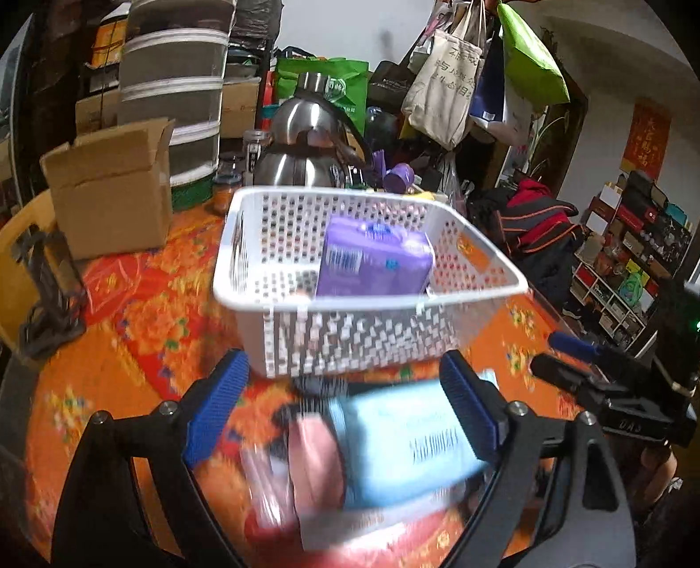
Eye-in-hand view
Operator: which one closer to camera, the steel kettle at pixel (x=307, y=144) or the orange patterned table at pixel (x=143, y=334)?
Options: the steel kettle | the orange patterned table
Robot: the orange patterned table
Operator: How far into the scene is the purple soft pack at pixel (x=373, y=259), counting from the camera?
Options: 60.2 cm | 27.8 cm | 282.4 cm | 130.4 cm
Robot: 27.8 cm
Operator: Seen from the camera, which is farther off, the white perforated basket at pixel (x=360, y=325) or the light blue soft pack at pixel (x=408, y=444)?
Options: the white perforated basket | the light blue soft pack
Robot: the white perforated basket
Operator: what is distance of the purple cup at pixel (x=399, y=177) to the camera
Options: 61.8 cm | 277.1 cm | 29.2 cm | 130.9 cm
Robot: 61.8 cm
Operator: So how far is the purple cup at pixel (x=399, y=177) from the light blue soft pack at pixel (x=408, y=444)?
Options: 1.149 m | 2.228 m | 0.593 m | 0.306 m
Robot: 0.593 m
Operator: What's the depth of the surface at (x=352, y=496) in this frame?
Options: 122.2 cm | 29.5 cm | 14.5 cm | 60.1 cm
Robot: 14.5 cm
